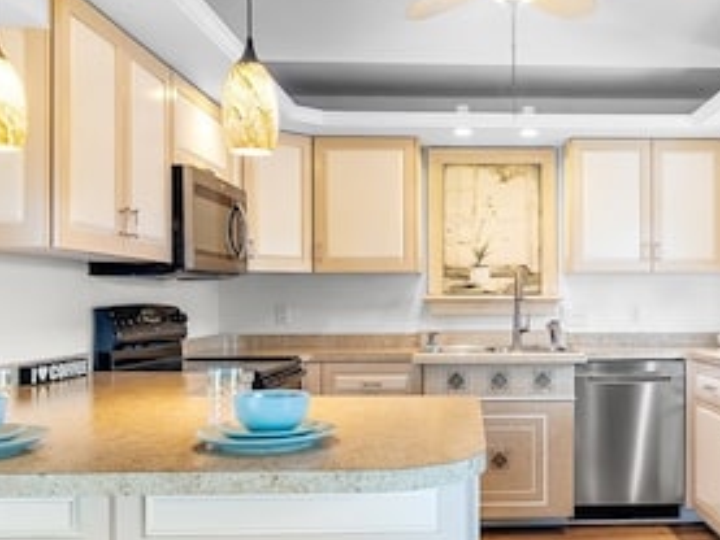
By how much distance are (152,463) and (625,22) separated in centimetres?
291

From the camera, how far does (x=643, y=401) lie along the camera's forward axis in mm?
3962

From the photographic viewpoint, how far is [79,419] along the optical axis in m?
2.07

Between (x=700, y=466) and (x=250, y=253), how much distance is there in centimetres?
244

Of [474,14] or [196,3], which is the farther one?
[474,14]

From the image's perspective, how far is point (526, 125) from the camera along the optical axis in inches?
161

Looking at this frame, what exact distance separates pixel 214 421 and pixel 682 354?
9.32 ft

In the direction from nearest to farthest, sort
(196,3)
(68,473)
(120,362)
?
(68,473) < (196,3) < (120,362)

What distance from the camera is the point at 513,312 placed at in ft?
15.3

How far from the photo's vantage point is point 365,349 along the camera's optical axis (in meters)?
4.73

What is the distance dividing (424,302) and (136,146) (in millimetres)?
2184

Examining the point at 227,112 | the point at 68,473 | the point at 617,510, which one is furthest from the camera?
the point at 617,510

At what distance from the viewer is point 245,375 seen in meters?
2.04

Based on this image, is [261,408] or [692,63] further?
[692,63]

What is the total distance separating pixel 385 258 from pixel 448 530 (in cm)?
295

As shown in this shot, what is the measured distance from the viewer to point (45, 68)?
7.93 ft

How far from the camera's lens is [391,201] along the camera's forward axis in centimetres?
445

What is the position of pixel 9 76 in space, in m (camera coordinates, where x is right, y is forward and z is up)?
(-0.72, 1.93, 0.40)

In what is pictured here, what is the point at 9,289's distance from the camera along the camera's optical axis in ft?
9.06

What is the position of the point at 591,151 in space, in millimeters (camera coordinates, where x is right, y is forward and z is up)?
(1219, 4302, 618)

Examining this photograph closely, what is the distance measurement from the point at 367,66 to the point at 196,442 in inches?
121

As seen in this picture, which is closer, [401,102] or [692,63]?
[692,63]

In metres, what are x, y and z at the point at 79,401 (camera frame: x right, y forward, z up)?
(-0.76, 2.46, -0.37)
